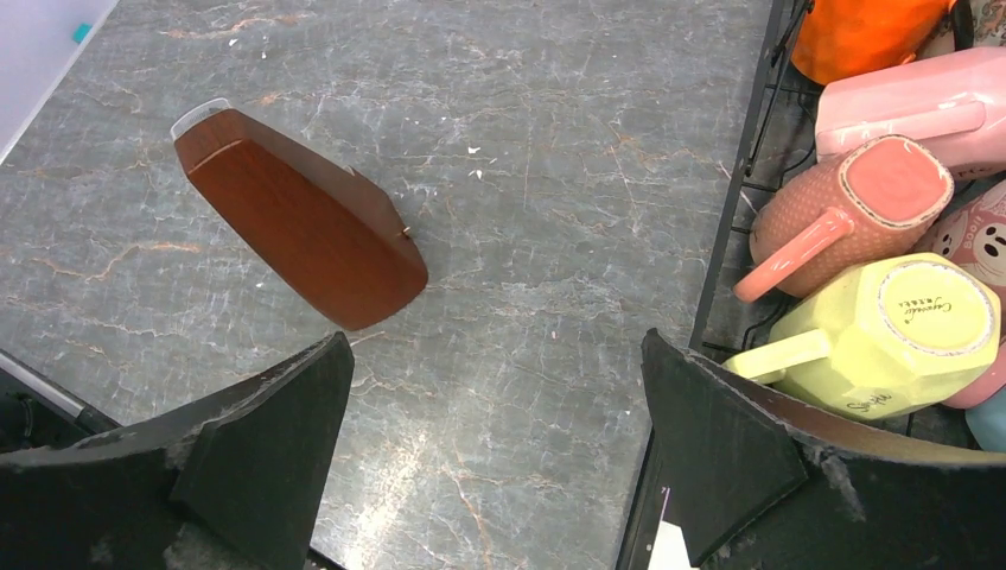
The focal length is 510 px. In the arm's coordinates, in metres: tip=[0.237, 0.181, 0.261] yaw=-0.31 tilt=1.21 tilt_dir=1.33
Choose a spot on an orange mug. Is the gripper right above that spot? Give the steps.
Orange mug: at (849, 214)
Going straight down, the gripper lands at: (557, 411)
Gap right in the image ≈ 0.167 m
Gap up in the image ≈ 0.089 m
Image right, in the arm's axes = (cos(yaw), sin(yaw)) = (cos(-0.31), sin(-0.31)) = (0.952, -0.305)
Image up, in the arm's axes = (-sin(yaw), cos(yaw)) = (0.305, 0.952)
Move = gap right * image right + gap up * image up = 0.167 * (0.952, -0.305) + 0.089 * (0.305, 0.952) = (0.186, 0.034) m
Target = tip + move = (0.237, 0.181) + (0.186, 0.034) = (0.423, 0.215) m
Length of the move = sqrt(0.186^2 + 0.034^2) = 0.189 m
Lined up (within 0.02 m)? 0.189 >= 0.02, so no
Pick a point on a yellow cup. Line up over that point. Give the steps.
Yellow cup: at (885, 341)
Going straight down, the gripper lands at: (557, 411)
Gap right in the image ≈ 0.164 m
Gap up in the image ≈ 0.019 m
Image right, in the arm's axes = (cos(yaw), sin(yaw)) = (cos(-0.31), sin(-0.31)) = (0.952, -0.305)
Image up, in the arm's axes = (-sin(yaw), cos(yaw)) = (0.305, 0.952)
Move = gap right * image right + gap up * image up = 0.164 * (0.952, -0.305) + 0.019 * (0.305, 0.952) = (0.162, -0.032) m
Target = tip + move = (0.237, 0.181) + (0.162, -0.032) = (0.399, 0.149) m
Length of the move = sqrt(0.162^2 + (-0.032)^2) = 0.165 m
Lined up before moving (within 0.02 m)? 0.165 >= 0.02, so no
